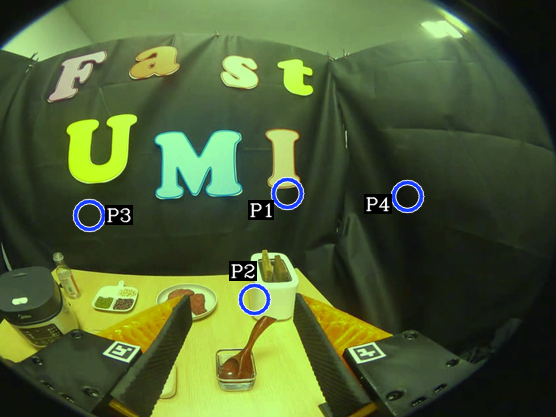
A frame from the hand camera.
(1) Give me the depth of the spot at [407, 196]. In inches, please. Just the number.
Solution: 31.4
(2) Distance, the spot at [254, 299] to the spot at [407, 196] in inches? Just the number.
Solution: 29.8
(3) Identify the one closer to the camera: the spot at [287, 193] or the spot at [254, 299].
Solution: spot at [254, 299]
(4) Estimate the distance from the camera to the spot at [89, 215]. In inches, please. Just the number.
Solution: 25.0
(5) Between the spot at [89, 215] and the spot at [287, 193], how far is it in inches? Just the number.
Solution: 36.7
